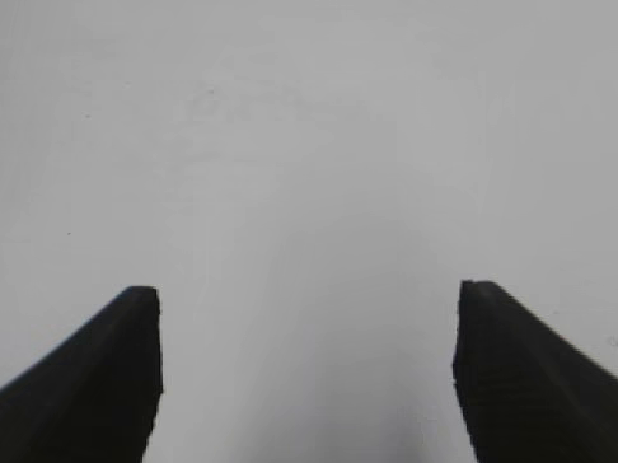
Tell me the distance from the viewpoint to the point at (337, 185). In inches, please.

around 17.0 inches

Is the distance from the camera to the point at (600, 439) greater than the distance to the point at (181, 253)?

no

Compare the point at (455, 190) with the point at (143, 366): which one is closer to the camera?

the point at (143, 366)

